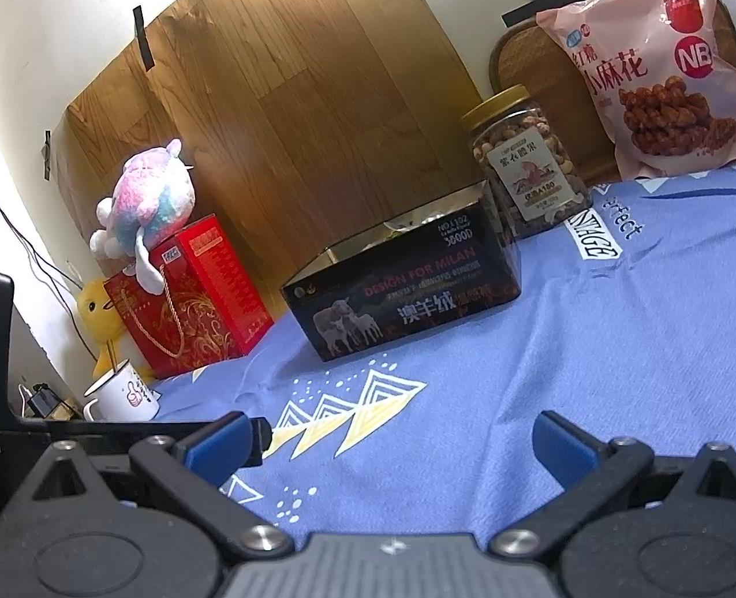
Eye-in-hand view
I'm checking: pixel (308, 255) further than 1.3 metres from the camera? no
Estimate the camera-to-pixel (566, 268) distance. 0.305 metres
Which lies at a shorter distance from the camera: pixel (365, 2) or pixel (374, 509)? pixel (374, 509)
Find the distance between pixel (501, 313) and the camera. 0.317 metres
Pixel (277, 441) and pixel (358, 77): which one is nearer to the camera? pixel (277, 441)
